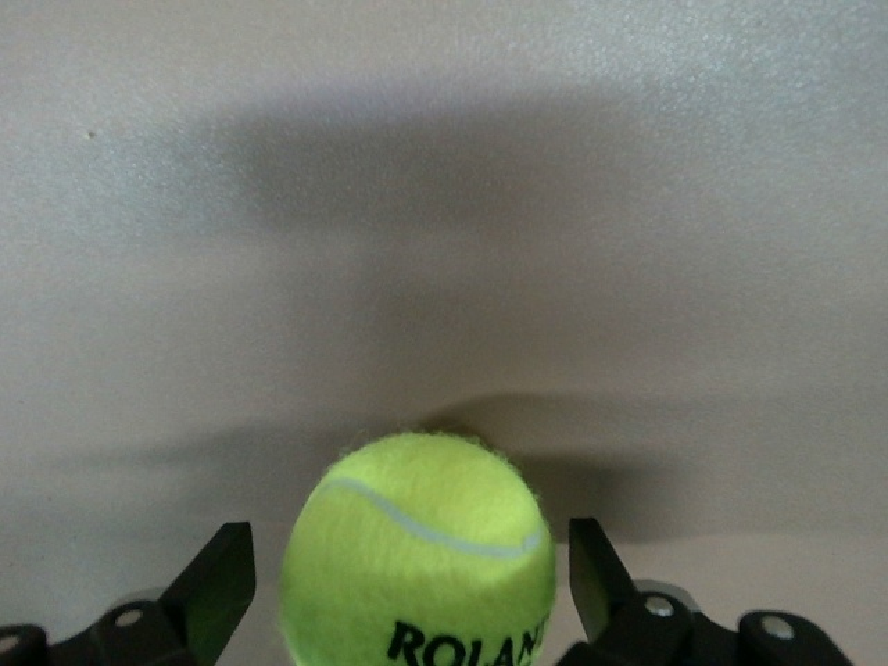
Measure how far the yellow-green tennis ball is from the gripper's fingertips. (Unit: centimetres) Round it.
6
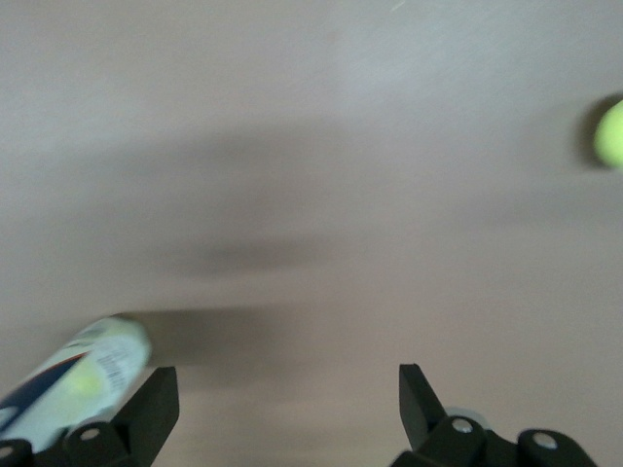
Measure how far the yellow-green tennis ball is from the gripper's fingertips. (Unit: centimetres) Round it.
34
